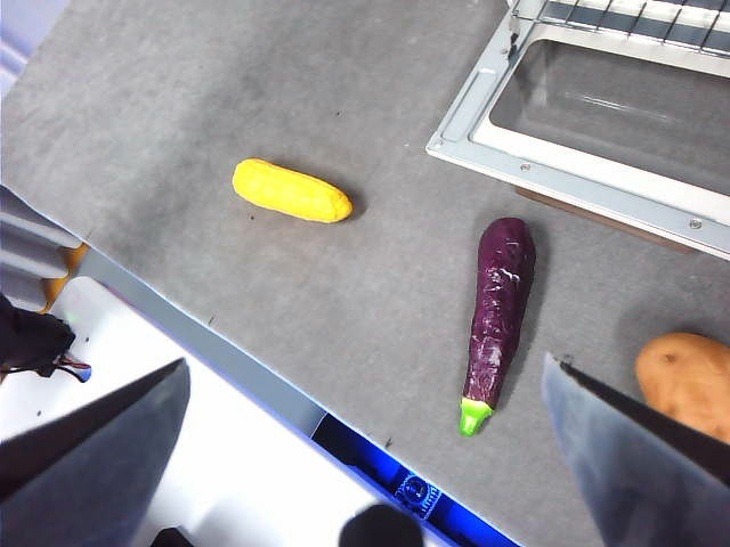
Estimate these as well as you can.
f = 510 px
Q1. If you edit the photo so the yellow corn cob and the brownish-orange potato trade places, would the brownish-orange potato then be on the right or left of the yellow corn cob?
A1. Left

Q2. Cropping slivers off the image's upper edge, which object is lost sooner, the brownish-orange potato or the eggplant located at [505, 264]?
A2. The eggplant

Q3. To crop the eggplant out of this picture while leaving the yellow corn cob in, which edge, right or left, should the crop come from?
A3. Right

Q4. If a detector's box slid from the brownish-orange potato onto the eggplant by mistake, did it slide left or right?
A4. Left

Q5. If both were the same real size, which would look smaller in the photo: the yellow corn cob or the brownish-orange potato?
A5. The yellow corn cob

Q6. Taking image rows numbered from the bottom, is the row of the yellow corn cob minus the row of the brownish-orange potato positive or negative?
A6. Positive

